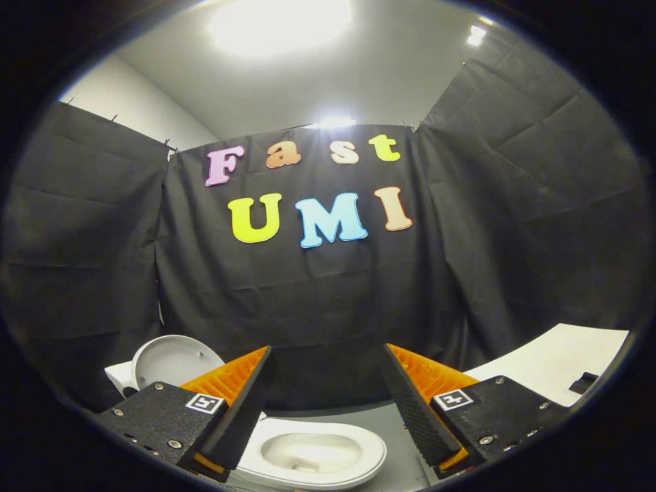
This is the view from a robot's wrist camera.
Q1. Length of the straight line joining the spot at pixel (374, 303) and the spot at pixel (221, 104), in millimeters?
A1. I get 3457 mm.

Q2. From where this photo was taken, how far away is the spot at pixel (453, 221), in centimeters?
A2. 101.0 cm or so.

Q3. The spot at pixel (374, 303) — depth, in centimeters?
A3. It's about 104.2 cm away.

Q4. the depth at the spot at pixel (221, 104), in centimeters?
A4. Maybe 231.9 cm.

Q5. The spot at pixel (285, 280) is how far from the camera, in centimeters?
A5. Approximately 108.2 cm.

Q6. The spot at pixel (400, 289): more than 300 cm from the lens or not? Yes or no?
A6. no

